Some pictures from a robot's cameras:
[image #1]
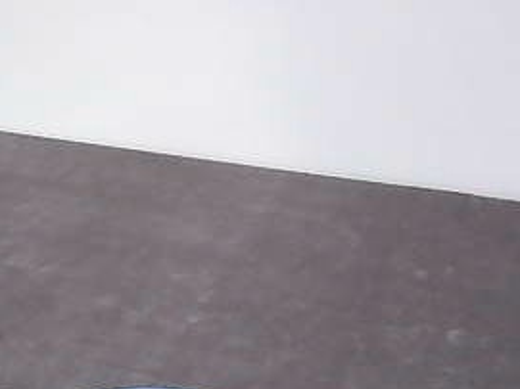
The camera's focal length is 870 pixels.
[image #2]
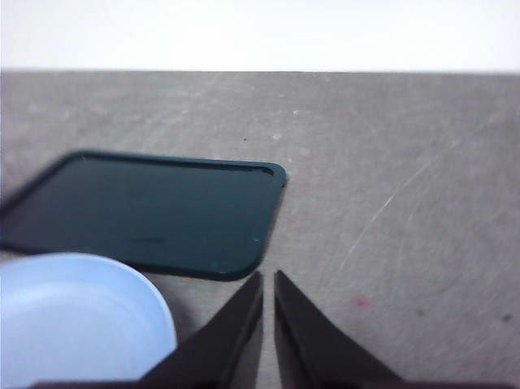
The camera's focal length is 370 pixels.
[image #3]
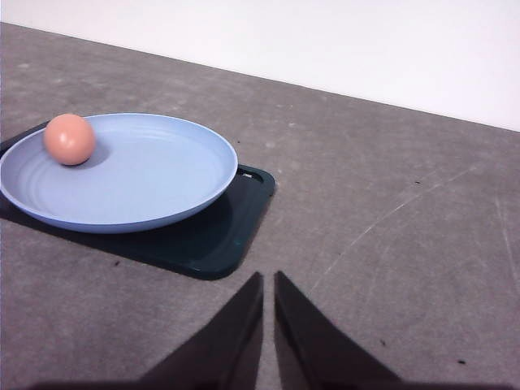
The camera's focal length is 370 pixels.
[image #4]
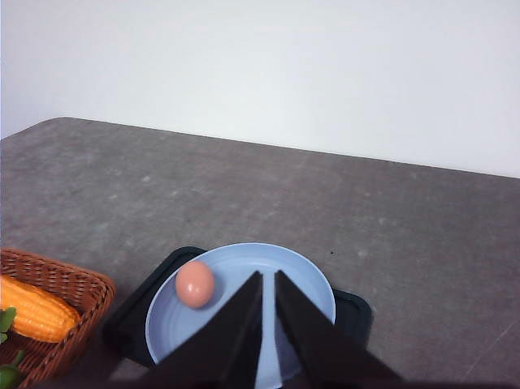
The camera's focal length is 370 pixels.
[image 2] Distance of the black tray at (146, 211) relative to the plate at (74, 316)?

4.4 inches

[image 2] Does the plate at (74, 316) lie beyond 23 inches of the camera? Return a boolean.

False

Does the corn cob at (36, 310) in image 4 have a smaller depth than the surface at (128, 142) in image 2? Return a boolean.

True

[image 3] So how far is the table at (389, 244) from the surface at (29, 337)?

11.2 inches

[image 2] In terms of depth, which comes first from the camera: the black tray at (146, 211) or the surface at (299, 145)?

The black tray at (146, 211)

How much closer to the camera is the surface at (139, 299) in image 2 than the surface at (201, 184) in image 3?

4.1 inches

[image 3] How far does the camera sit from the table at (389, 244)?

13.4 inches

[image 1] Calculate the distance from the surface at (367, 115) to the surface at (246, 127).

4.2 inches

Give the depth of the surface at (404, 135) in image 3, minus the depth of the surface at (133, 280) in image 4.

4.1 inches

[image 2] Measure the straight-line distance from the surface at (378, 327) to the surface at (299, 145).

10.2 inches

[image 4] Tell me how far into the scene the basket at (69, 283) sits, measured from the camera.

16.0 inches

